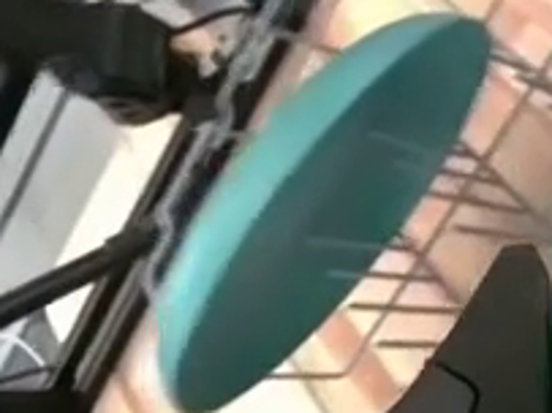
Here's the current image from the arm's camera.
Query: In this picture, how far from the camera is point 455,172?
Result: 22.8 inches
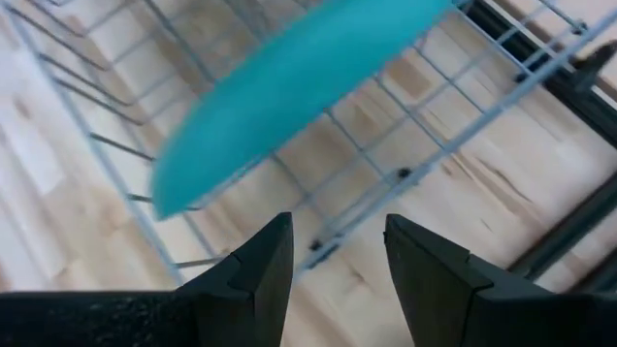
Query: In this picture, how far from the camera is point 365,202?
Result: 14.7 inches
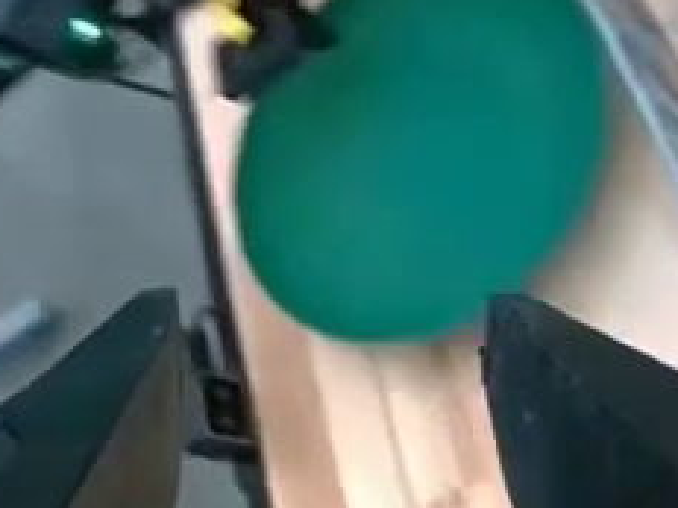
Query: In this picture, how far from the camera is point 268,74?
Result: 20.9 inches
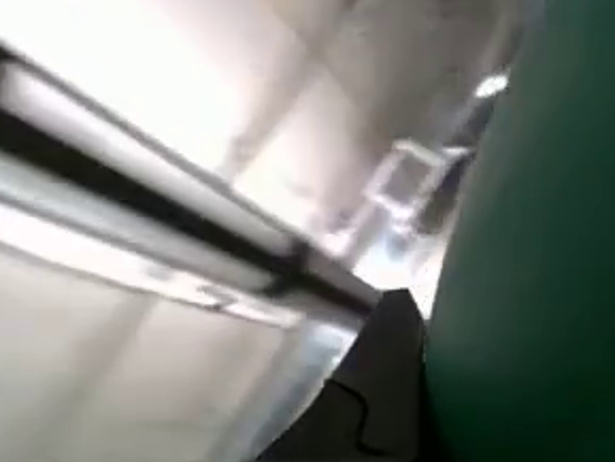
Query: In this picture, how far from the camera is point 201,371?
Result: 136.5 inches
